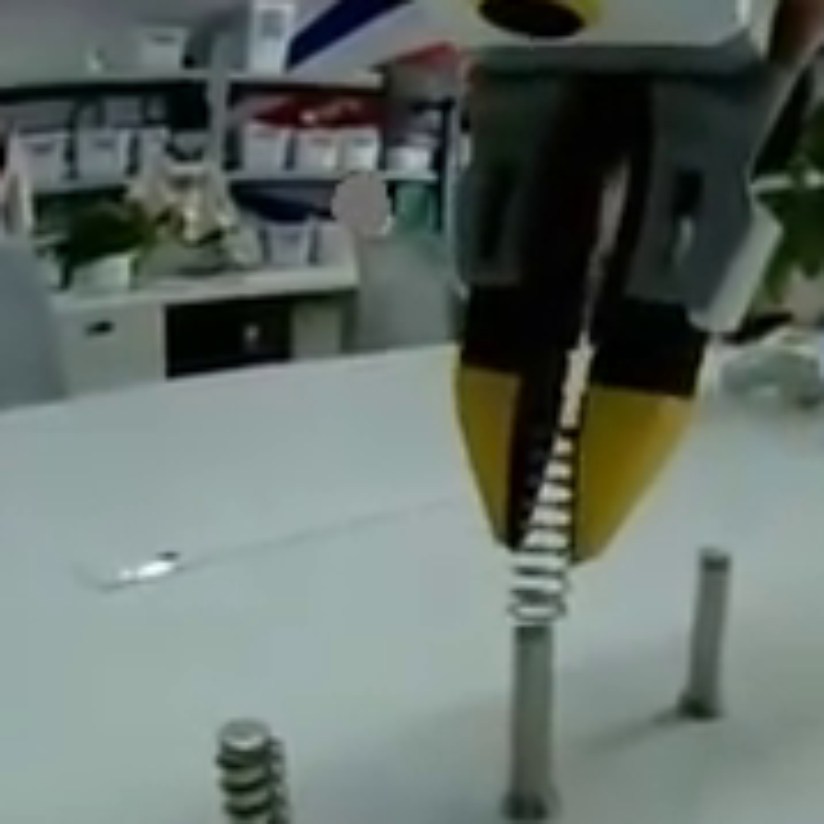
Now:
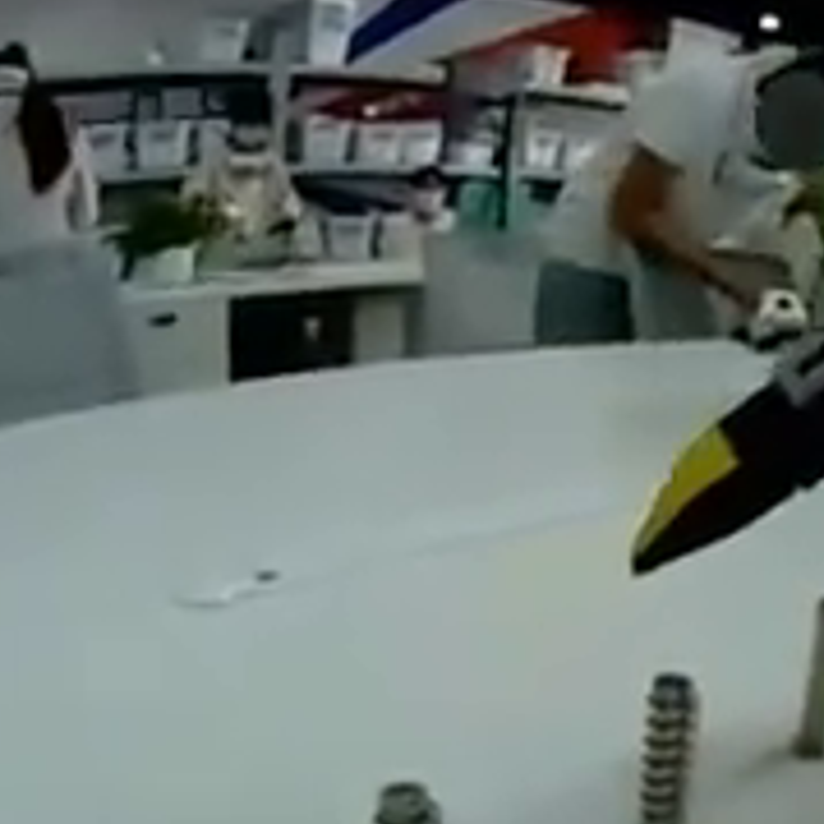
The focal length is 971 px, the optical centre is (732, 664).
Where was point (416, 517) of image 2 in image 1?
[323, 501]
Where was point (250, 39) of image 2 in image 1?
[189, 46]
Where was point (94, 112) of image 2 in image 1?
[34, 121]
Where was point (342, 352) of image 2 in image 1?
[277, 355]
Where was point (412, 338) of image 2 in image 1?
[346, 340]
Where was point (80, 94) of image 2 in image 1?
[20, 103]
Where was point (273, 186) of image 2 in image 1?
[211, 194]
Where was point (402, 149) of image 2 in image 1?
[341, 155]
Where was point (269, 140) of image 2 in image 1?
[207, 147]
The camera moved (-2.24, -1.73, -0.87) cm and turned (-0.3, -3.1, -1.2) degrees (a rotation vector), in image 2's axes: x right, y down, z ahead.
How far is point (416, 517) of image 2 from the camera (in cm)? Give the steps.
In image 1: (323, 501)
Lens distortion: too large to triangulate
Depth by eye ≈ 56.5 cm
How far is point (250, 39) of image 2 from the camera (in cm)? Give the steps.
In image 1: (189, 46)
Lens distortion: too large to triangulate
Depth by eye ≈ 427.2 cm
